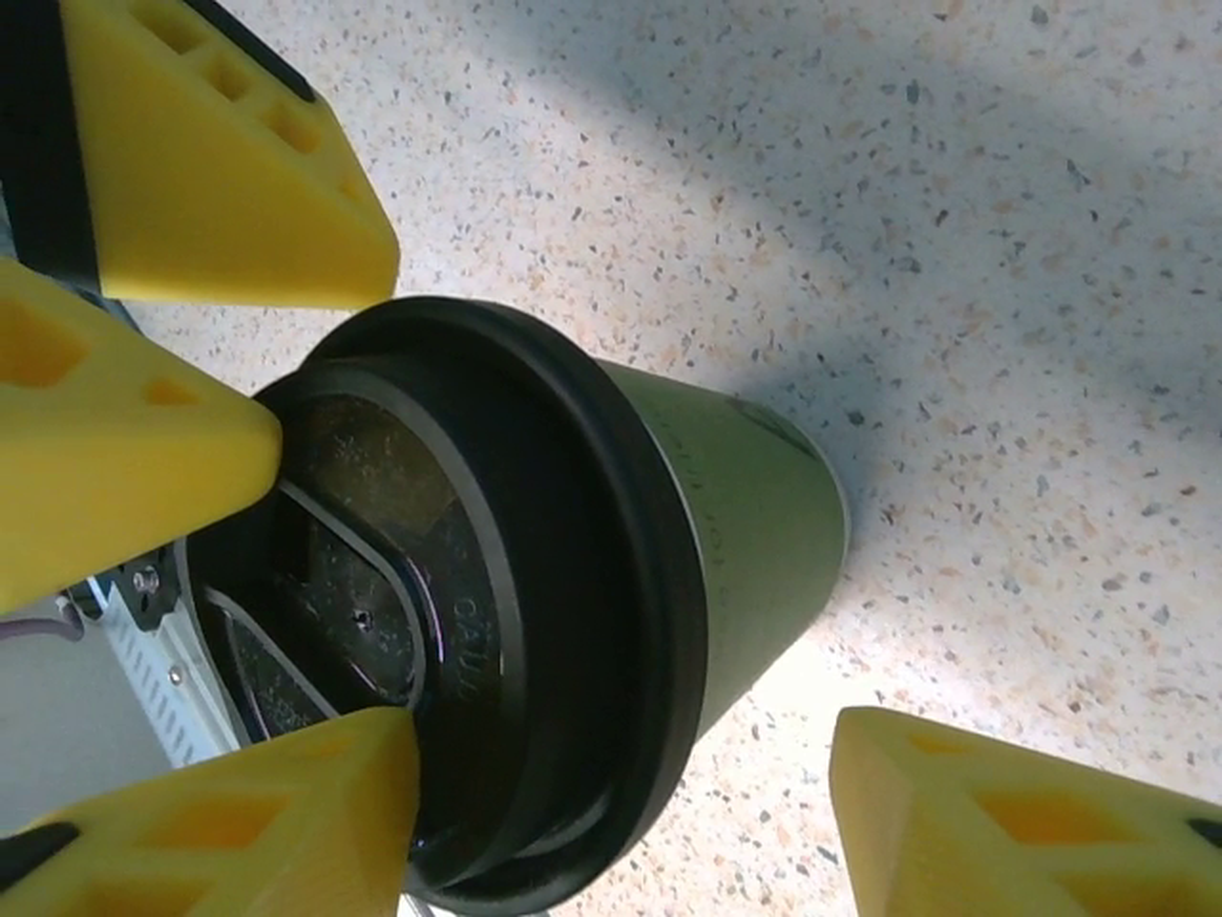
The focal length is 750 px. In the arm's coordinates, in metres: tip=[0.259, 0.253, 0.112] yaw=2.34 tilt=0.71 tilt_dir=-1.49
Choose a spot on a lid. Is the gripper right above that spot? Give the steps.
Lid: at (478, 614)
Going straight down, the gripper lands at: (624, 743)
Gap right in the picture ≈ -0.009 m
Gap up in the picture ≈ 0.018 m
Picture right, in the arm's axes = (cos(yaw), sin(yaw)) = (cos(2.34), sin(2.34)) = (-0.696, 0.718)
Picture up, in the arm's axes = (-sin(yaw), cos(yaw)) = (-0.718, -0.696)
Move = gap right · picture right + gap up · picture up = -0.009 · (-0.696, 0.718) + 0.018 · (-0.718, -0.696) = (-0.007, -0.019) m
New position = tip + move = (0.259, 0.253) + (-0.007, -0.019) = (0.252, 0.234) m
Length of the move = √((-0.007)² + (-0.019)²) = 0.02025 m
Lined up (within 0.02 m)? 0.02025 ≥ 0.02, so no
